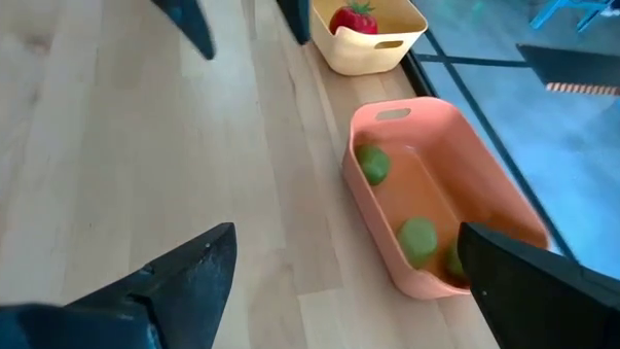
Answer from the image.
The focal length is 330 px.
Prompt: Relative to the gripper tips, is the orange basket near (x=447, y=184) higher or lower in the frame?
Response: The orange basket near (x=447, y=184) is higher in the frame.

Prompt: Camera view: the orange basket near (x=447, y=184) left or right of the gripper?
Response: Pretty sure it's right.

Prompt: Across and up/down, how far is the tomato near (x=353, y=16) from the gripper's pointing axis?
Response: Move the gripper 45 mm right and 111 mm up.

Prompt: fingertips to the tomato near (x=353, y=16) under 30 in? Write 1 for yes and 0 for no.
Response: 1

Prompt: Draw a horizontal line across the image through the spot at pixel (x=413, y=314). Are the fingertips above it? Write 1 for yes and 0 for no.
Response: 1.

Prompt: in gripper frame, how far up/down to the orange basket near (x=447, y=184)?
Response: Move the gripper 85 mm down.

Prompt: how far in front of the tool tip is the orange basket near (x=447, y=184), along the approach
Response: 279 mm along the approach axis.

